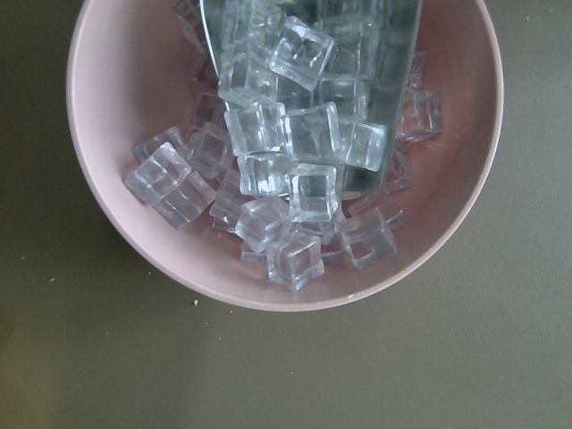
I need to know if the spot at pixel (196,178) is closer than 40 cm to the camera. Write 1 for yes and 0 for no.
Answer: 1
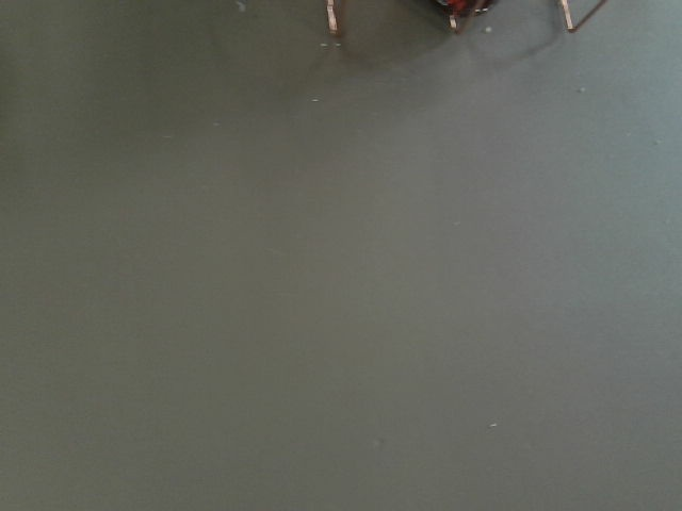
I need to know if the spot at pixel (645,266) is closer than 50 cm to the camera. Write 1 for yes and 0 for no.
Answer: 1
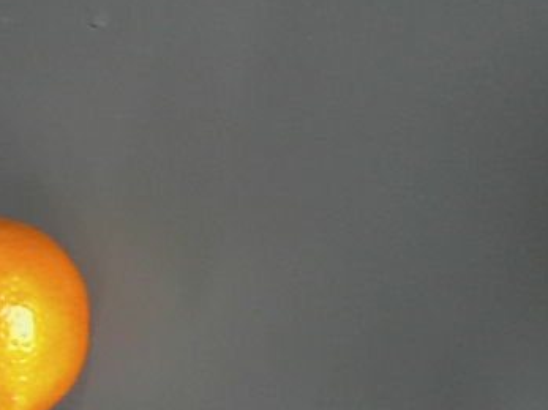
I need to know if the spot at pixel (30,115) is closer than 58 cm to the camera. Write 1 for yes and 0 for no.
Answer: 1
